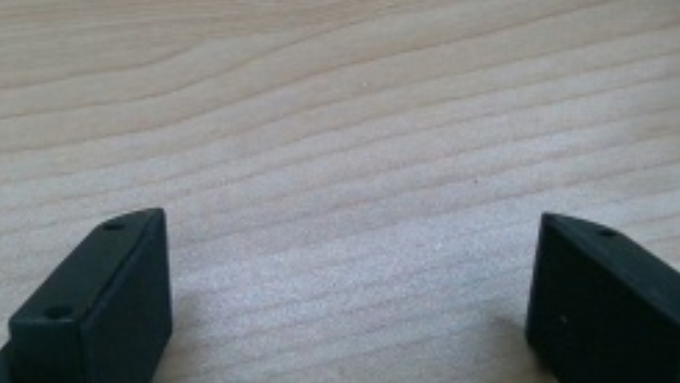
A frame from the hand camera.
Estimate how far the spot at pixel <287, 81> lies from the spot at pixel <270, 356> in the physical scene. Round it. 6 centimeters
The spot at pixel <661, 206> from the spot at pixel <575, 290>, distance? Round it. 6 centimeters
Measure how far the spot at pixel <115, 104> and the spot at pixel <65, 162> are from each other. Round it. 2 centimeters
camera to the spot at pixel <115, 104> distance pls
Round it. 13 centimeters
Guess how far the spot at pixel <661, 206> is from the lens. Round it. 13 centimeters
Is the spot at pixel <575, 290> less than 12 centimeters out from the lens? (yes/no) Yes
